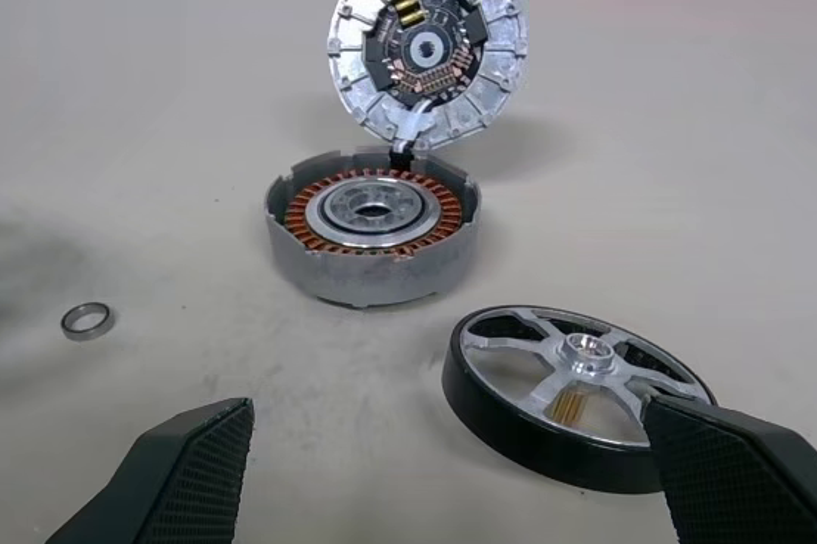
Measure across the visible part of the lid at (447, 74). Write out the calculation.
Physical size ≈ 8.2 cm
Edge pixels: (332, 74), (522, 74)
Apparent size = 522 - 332 = 190 px
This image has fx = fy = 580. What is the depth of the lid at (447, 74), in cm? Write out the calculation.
Distance from the camera = focal length · physical size / apparent size = 580 · 8.2 / 190 = 25.0 cm
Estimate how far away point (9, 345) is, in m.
0.220
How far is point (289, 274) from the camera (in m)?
0.243
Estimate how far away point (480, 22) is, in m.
0.243
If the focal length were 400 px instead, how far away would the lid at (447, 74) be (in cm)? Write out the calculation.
Distance from the camera = focal length · physical size / apparent size = 400 · 8.2 / 190 = 17.3 cm
